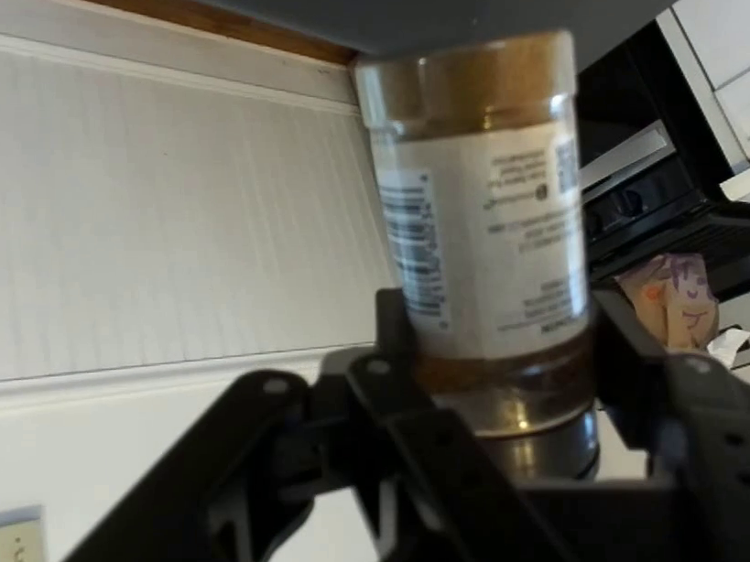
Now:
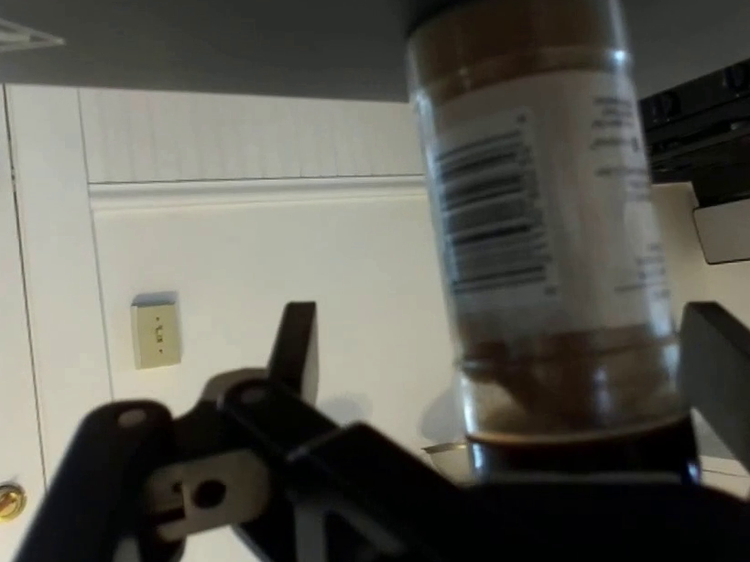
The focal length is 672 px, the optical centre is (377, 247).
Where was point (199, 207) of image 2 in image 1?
[70, 402]
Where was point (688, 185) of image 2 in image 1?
hidden
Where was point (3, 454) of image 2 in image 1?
out of view
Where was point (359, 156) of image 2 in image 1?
[246, 333]
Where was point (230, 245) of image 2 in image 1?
[107, 443]
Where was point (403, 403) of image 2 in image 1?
out of view
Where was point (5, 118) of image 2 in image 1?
out of view
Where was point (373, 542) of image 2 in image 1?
on the gripper
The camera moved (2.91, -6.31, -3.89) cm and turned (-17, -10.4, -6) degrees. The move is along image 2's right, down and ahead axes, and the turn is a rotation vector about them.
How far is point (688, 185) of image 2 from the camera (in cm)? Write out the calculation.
Same point in image 1: hidden, so can't triangulate
Depth: about 201.6 cm
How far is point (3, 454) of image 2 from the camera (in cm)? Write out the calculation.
Same point in image 1: out of view, so can't triangulate
Depth: about 113.1 cm
